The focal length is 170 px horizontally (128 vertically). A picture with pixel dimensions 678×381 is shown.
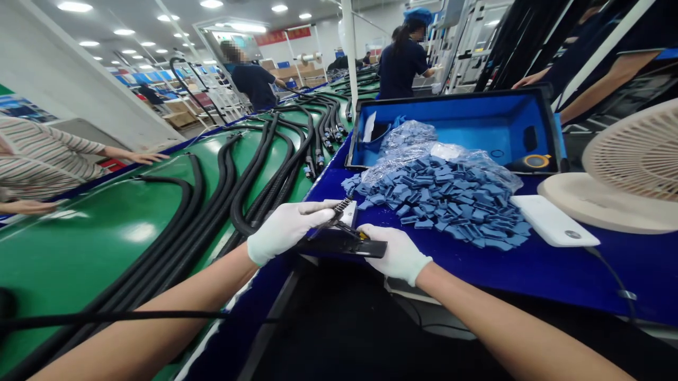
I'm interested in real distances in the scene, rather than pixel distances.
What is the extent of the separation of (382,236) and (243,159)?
1019 millimetres

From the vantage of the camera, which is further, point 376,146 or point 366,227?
point 376,146

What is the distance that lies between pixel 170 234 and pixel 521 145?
1296 mm

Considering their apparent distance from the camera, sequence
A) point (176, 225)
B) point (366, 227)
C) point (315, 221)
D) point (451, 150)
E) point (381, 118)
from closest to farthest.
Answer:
1. point (315, 221)
2. point (366, 227)
3. point (451, 150)
4. point (176, 225)
5. point (381, 118)

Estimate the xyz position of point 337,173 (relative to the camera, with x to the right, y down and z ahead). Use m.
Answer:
(-0.022, -0.079, 0.603)

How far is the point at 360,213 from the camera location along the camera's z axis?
0.46m

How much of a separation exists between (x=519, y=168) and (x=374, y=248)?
56.8cm

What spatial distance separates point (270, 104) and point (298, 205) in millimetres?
2570

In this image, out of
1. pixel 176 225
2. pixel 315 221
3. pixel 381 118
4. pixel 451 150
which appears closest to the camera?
pixel 315 221

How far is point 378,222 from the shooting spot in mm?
423

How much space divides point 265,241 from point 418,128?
2.175 ft

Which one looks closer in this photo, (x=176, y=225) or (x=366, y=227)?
(x=366, y=227)

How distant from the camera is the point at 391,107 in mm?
722

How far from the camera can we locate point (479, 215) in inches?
13.87

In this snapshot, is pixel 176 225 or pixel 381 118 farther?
pixel 381 118

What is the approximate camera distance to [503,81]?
1.37 meters

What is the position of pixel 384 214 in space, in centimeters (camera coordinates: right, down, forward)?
(10.6, 8.5, 43.7)

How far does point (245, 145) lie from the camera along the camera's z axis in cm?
120.3

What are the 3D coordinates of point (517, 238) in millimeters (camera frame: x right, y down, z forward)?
(346, 126, 331)

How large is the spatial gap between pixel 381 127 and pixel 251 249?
2.646 feet

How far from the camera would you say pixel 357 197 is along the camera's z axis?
1.635ft

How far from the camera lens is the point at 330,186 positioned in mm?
568

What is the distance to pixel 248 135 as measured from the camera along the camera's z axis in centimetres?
142.3
